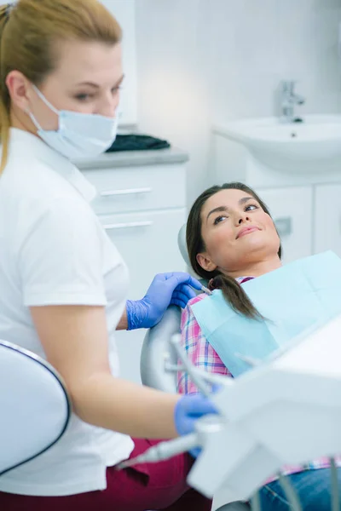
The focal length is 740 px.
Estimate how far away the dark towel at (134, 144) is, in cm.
265.8
